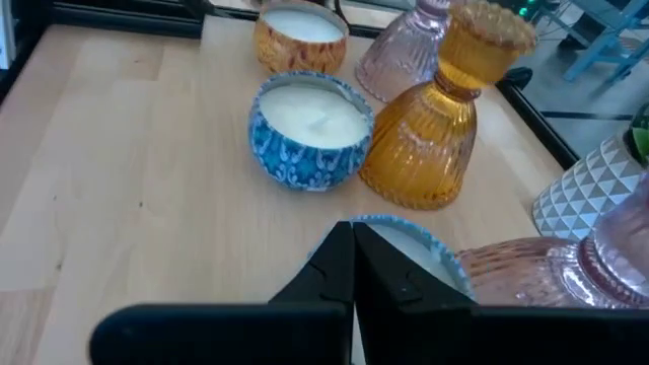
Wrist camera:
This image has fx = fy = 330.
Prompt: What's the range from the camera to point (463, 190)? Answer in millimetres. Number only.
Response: 196

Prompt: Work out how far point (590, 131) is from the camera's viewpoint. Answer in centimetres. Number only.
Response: 228.8

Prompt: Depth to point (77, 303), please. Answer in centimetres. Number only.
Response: 23.8

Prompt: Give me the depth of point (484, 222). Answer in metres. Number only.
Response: 0.184

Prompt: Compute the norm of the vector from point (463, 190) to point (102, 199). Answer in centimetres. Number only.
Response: 29.7

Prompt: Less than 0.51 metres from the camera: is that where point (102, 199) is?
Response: Yes.

